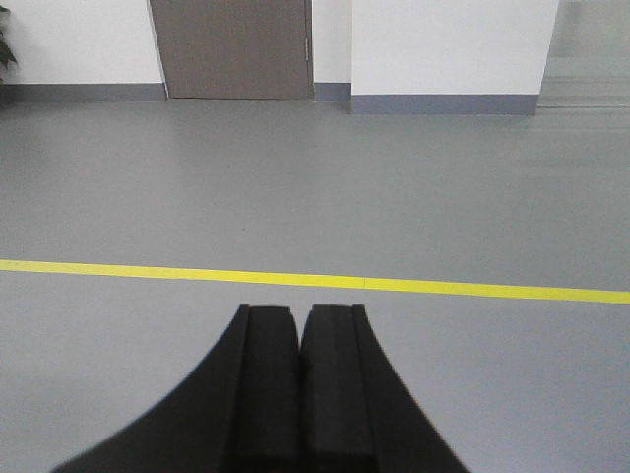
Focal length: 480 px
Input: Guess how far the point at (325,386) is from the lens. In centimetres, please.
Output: Close to 10.0 centimetres.
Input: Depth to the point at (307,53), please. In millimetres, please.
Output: About 2823 millimetres from the camera.
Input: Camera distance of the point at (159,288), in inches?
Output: Maybe 59.3 inches.
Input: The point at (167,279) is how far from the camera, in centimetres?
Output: 153.9 centimetres or so.
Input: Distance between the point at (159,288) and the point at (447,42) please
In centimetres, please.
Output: Best guess: 186.0 centimetres.
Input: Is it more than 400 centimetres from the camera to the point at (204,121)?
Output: No
